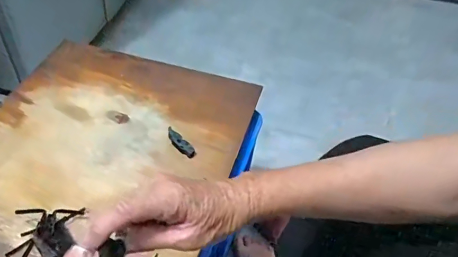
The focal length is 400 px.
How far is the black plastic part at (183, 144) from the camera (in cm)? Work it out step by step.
Endpoints: (167, 128), (195, 155)
True size ≈ 5.9 cm
Apparent size = √((195 − 167)² + (155 − 128)²) = 39 px
Distance = focal length × true size / apparent size = 400 × 5.9 / 39 = 60.5 cm
